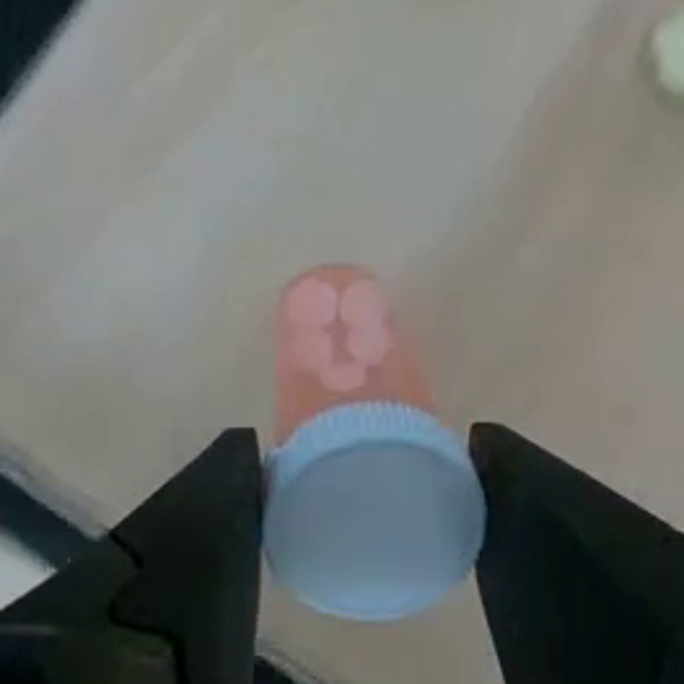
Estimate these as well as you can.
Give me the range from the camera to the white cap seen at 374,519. 9.3 centimeters
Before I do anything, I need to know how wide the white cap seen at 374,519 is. 2.4 centimeters
